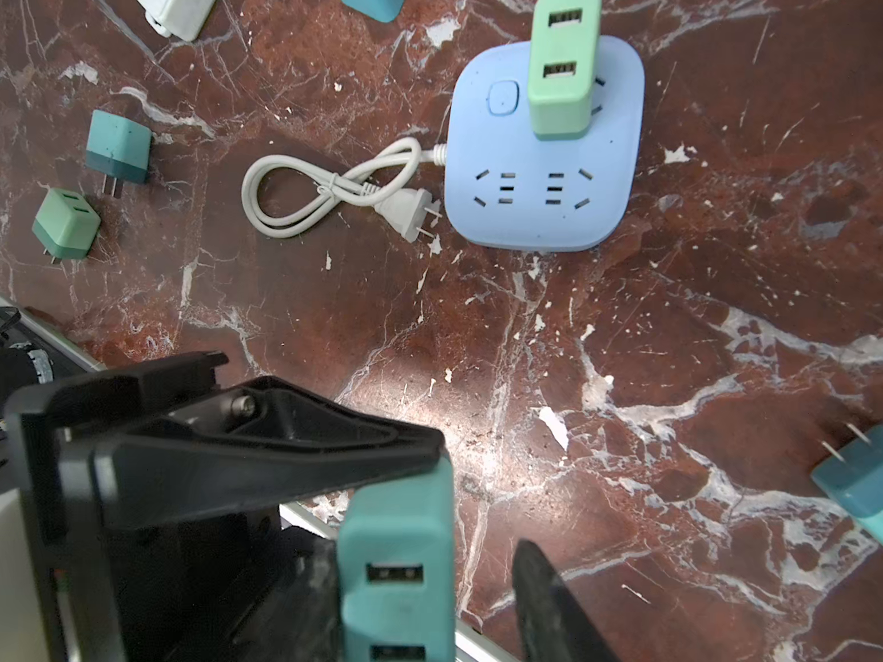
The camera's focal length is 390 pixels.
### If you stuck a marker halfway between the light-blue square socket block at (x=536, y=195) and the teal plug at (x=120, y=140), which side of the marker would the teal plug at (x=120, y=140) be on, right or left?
Left

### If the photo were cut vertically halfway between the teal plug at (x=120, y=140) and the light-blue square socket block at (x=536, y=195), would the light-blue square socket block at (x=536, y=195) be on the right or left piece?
Right

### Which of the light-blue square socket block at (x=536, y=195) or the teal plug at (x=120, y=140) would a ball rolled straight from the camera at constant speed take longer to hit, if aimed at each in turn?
The teal plug

